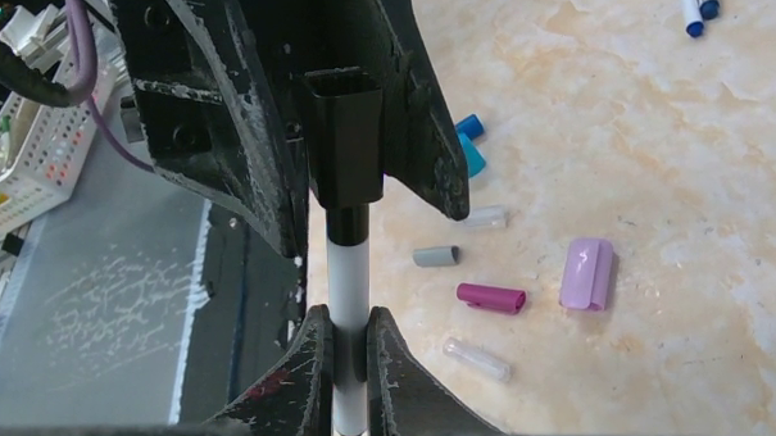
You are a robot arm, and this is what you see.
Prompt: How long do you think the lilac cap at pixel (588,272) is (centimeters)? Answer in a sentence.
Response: Measured end to end, the lilac cap at pixel (588,272) is approximately 3.9 centimetres.

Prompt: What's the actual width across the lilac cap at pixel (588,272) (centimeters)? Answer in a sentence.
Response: Side to side, the width of the lilac cap at pixel (588,272) is about 2.4 centimetres.

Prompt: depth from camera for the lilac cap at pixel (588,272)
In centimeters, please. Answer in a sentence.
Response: The image puts the lilac cap at pixel (588,272) at a depth of 29.4 centimetres.

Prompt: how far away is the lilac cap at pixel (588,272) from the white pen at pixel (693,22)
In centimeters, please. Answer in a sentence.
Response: The distance separating the white pen at pixel (693,22) and the lilac cap at pixel (588,272) is roughly 18.2 centimetres.

